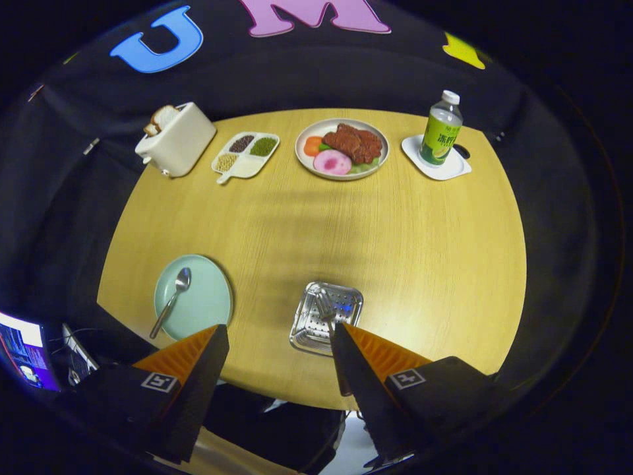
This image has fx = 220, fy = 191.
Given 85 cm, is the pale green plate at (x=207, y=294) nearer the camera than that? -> yes
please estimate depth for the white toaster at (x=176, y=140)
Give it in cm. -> 43.3 cm
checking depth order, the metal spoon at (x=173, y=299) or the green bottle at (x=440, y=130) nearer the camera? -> the green bottle
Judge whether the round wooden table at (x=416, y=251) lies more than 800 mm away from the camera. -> no
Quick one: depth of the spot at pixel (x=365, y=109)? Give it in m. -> 0.529 m
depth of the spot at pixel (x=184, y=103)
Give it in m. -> 0.548 m
